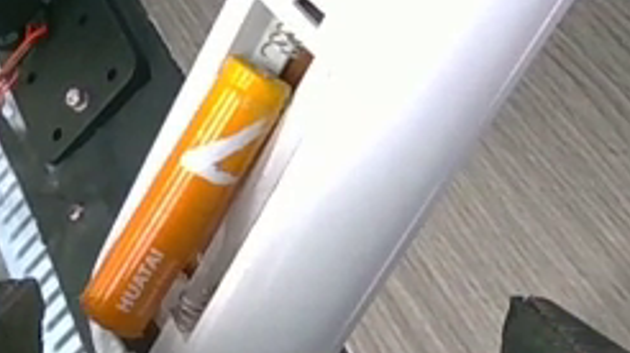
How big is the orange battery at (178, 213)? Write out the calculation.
Real size ≈ 4.2 cm
Endpoints: (109, 328), (264, 75)
Apparent size = √((264 − 109)² + (328 − 75)²) = 297 px
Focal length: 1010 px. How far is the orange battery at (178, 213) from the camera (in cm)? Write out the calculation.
Distance from the camera = focal length × real size ÷ apparent size = 1010 × 4.2 ÷ 297 = 14.3 cm
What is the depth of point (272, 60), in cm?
13.7
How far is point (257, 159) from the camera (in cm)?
13.8
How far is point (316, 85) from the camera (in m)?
0.129
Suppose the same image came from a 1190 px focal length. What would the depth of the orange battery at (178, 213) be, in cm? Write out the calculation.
Distance from the camera = focal length × real size ÷ apparent size = 1190 × 4.2 ÷ 297 = 16.8 cm
